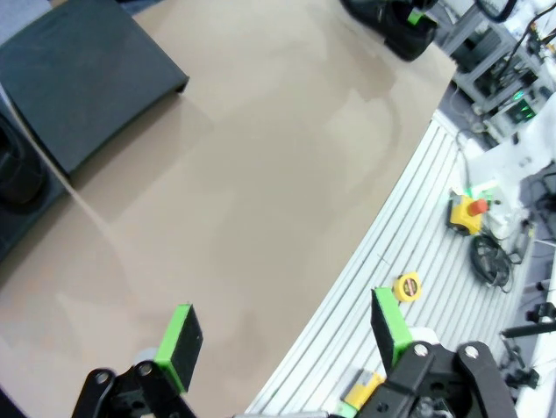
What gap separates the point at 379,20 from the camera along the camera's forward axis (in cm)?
57.6

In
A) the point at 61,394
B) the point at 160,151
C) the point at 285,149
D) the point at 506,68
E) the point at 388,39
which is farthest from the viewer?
the point at 506,68

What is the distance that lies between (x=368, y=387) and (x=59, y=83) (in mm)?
678

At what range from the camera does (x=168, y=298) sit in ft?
1.23

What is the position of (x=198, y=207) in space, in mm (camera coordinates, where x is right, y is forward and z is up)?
(-108, 424, 2)

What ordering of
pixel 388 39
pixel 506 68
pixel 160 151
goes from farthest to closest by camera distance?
pixel 506 68
pixel 388 39
pixel 160 151

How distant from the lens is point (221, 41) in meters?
0.53

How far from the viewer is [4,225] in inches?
10.84

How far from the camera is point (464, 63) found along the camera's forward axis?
203.6 centimetres

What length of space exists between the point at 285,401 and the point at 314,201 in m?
0.36

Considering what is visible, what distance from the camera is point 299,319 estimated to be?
1.359 feet

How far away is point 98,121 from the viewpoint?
0.35 metres

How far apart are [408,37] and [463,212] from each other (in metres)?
0.42

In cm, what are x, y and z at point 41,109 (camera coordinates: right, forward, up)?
(-30.1, 31.3, 12.8)

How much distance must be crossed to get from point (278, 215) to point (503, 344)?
29.50 inches

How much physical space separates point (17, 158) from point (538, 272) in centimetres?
278.7

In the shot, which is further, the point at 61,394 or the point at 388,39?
the point at 388,39

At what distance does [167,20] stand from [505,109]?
2.61 meters

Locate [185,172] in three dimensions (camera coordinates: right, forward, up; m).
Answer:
(-0.130, 0.434, 0.051)

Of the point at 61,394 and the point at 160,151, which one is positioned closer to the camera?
the point at 61,394

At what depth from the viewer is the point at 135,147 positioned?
0.42 m

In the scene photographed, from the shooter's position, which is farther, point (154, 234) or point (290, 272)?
point (290, 272)

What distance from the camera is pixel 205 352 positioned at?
366 mm
